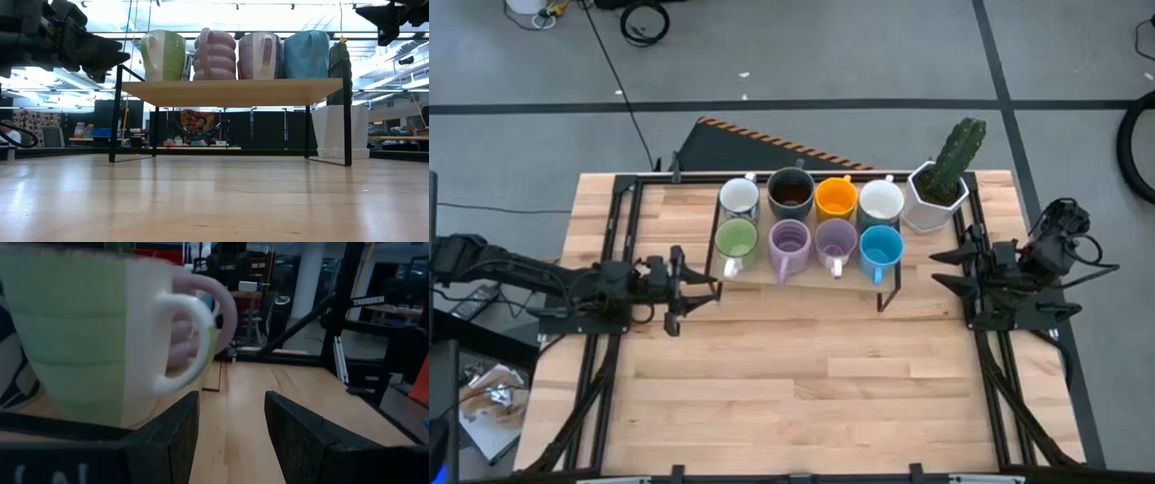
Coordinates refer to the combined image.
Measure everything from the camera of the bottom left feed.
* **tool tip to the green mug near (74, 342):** 84 millimetres
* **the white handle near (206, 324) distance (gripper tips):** 43 millimetres
